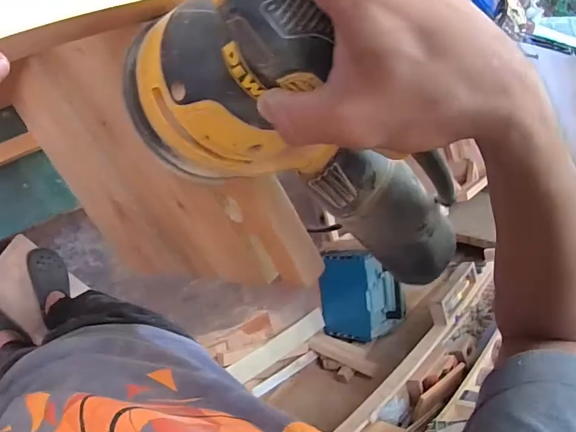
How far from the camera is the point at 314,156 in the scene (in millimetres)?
280

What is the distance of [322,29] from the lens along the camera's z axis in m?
0.178

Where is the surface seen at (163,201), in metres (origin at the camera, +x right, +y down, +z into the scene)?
(-0.118, -0.014, 0.412)

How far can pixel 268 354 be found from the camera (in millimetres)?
1968

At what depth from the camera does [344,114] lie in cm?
17.5

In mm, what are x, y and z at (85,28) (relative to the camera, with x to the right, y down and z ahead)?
(-104, -105, 213)

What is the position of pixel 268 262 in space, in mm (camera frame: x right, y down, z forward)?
(-15, 37, 367)

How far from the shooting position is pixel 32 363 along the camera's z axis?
0.444 metres

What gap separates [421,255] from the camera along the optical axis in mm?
316

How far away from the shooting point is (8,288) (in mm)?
1081

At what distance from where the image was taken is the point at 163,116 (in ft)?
0.787

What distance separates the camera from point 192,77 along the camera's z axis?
8.72 inches
